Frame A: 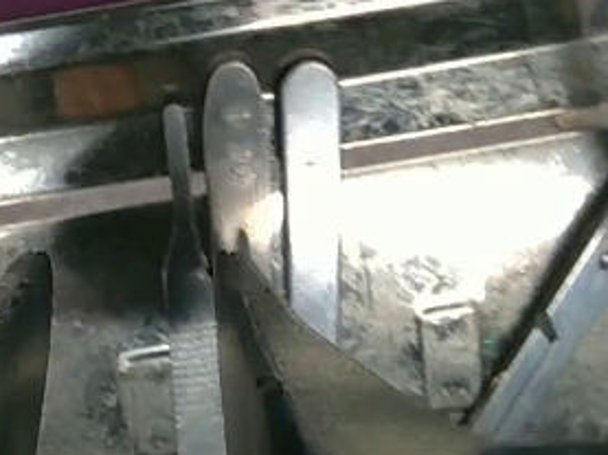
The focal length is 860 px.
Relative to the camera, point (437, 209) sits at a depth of 16.7 cm.
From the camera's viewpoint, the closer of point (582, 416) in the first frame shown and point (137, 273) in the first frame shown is point (137, 273) in the first frame shown.
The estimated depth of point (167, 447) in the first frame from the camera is 17.8 cm.
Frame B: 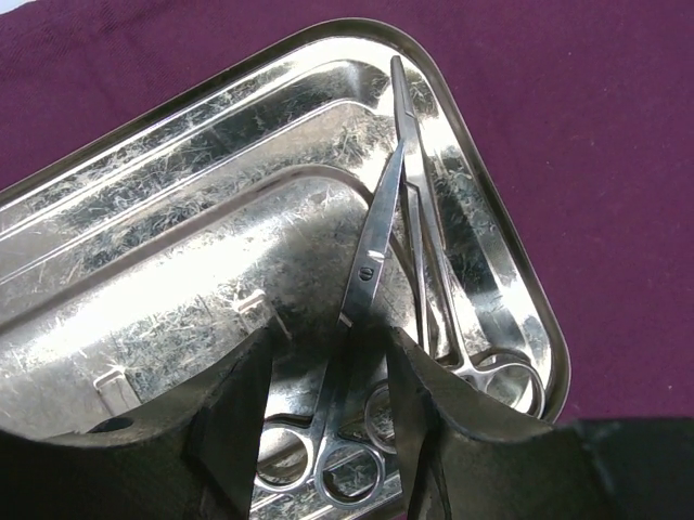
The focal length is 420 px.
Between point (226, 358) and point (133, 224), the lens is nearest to point (226, 358).
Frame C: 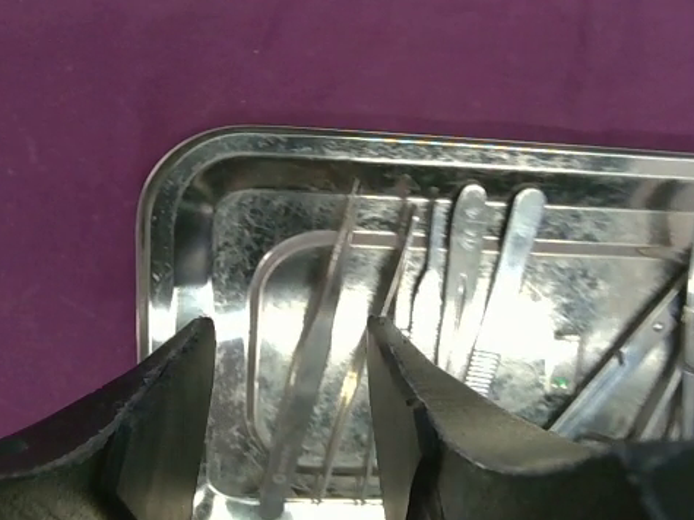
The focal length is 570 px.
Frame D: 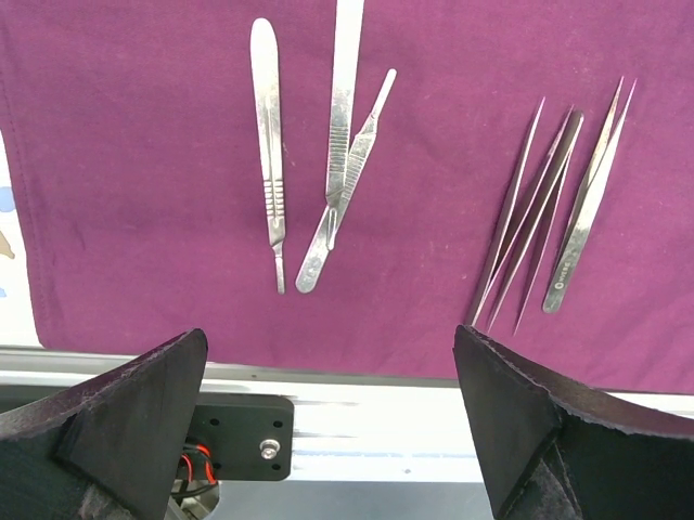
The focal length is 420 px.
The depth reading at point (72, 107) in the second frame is 13.8 cm.
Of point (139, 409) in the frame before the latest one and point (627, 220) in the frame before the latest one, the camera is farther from point (627, 220) in the frame before the latest one.
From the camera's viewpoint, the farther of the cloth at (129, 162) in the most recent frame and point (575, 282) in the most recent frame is point (575, 282) in the most recent frame.
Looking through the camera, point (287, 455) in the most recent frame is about 29.2 cm away.
